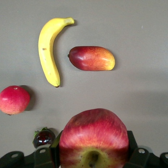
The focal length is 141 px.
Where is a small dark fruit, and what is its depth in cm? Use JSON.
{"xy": [43, 138], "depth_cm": 39.9}
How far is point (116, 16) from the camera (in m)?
0.378
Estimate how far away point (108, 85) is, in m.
0.408
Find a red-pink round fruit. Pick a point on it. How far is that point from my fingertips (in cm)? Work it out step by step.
Where the fingertips would meet: pixel (96, 141), depth ≈ 16.4 cm
Red-pink round fruit: pixel (13, 100), depth ≈ 36.4 cm
Ahead = object depth - fingertip depth = 36.4 - 16.4 = 20.0 cm
Right of the fingertips ≈ -23.0 cm
Down from the fingertips ≈ -3.1 cm
Straight-line distance = sqrt(ahead^2 + right^2 + down^2) = sqrt(20.0^2 + (-23.0)^2 + (-3.1)^2) = 30.6 cm
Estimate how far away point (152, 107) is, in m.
0.410
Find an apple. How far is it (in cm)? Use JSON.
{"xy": [93, 138], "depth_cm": 11.8}
